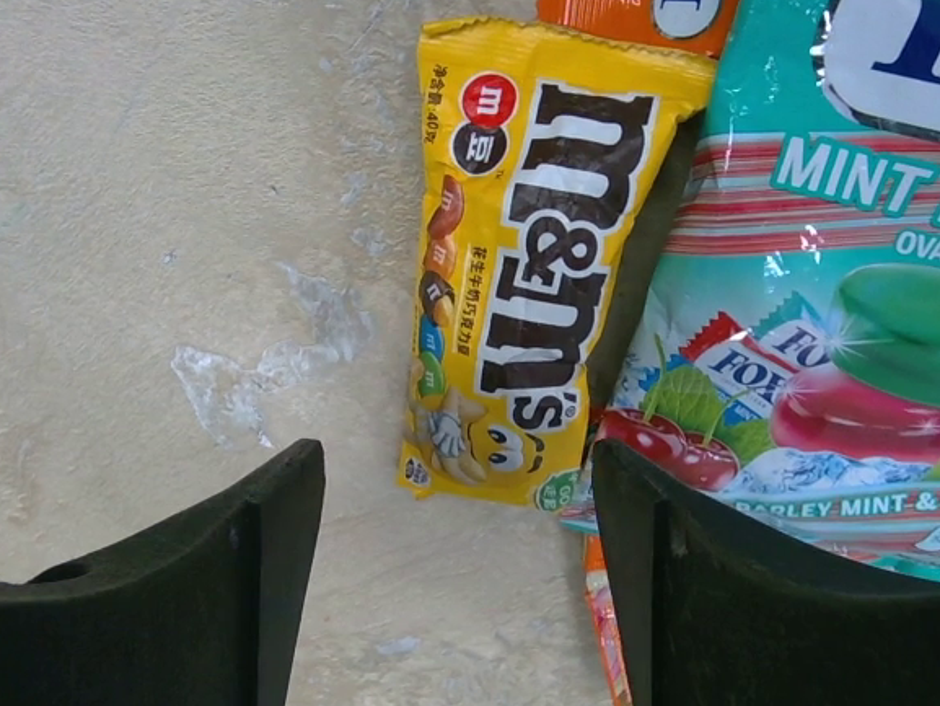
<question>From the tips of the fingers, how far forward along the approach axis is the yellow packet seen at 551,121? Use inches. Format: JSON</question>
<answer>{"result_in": 1.9}</answer>
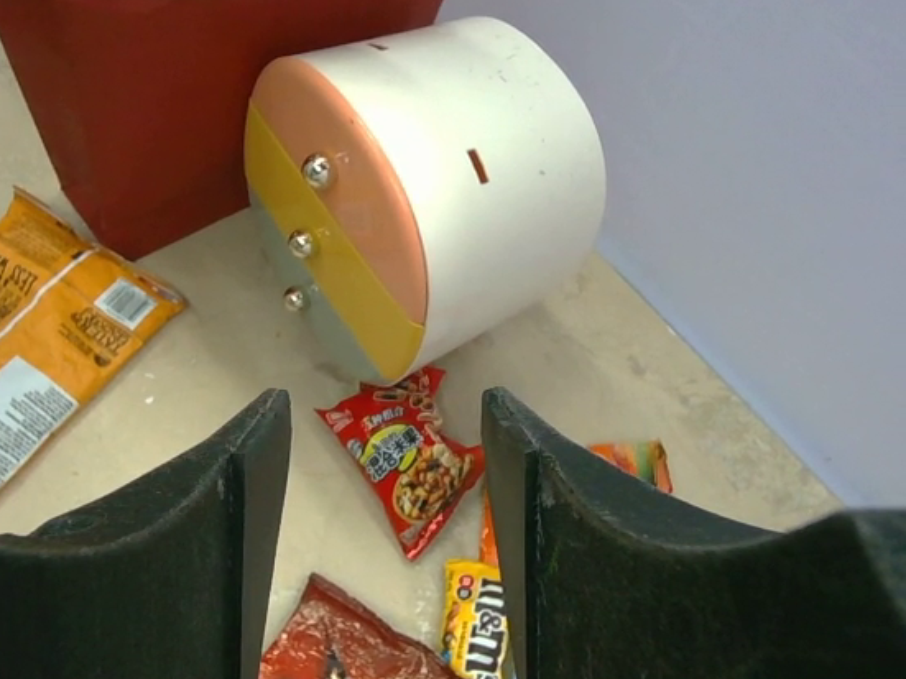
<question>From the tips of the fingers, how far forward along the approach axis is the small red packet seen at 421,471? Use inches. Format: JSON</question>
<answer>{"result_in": 5.6}</answer>
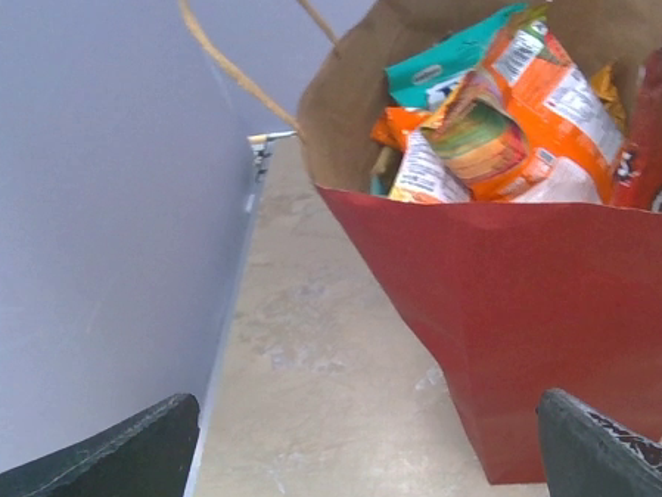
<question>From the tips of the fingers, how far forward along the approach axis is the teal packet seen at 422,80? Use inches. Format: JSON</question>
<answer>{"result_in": 12.2}</answer>
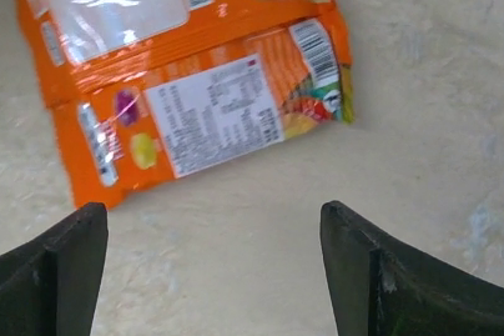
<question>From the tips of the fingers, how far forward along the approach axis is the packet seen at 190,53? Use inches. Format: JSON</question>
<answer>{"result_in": 4.1}</answer>
